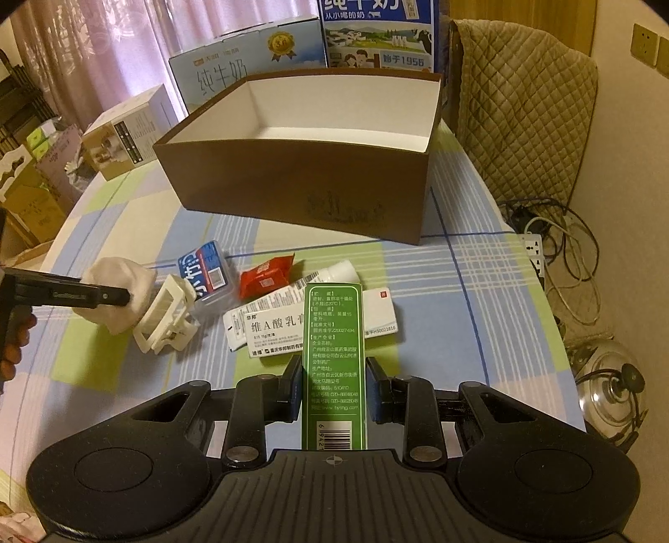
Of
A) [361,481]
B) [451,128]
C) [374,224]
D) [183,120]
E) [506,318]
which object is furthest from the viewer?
[451,128]

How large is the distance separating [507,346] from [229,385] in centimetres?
25.7

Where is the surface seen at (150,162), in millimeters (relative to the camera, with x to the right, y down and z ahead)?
(-394, -274, 549)

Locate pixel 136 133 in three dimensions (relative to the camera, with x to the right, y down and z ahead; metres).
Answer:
(-0.402, -0.319, 0.485)

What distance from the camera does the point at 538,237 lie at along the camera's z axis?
1.941 ft

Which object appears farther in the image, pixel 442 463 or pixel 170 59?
pixel 170 59

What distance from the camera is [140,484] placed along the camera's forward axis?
42mm

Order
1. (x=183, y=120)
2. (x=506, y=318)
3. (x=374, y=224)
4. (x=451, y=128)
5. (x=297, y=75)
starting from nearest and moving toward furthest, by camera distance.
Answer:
(x=506, y=318) < (x=374, y=224) < (x=183, y=120) < (x=297, y=75) < (x=451, y=128)

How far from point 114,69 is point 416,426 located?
6.179 ft

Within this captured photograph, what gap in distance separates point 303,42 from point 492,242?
45.1cm

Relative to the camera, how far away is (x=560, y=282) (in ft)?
2.08

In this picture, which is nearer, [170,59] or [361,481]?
[361,481]

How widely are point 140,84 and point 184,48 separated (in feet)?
1.06

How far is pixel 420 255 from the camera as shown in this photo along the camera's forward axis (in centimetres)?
32.3

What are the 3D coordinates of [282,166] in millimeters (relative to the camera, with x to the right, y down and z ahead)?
(-52, -126, 298)

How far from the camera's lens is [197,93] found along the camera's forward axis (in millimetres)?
456

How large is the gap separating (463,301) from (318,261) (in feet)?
0.51

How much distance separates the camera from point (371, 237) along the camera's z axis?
346mm

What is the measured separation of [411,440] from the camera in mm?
63

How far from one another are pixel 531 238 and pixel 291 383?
68.5 centimetres

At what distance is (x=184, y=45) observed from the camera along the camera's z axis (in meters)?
1.00

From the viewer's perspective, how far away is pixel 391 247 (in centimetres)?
33.5

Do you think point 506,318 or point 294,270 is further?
point 294,270
